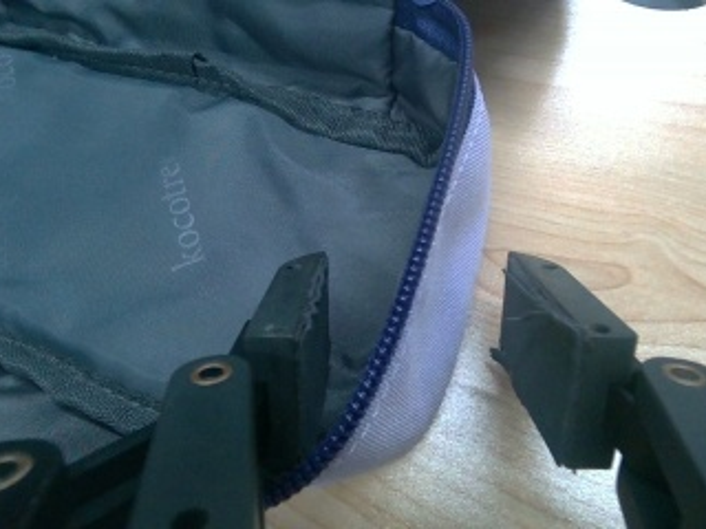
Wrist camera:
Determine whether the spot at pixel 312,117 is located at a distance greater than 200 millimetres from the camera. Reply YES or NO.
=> NO
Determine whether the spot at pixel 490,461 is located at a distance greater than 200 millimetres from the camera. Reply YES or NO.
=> NO
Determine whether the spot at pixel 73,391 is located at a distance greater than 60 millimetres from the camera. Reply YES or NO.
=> YES
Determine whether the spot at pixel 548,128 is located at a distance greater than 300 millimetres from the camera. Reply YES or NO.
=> NO
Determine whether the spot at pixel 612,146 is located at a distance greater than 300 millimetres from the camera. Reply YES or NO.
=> NO
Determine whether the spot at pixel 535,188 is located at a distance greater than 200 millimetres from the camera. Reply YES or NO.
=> NO
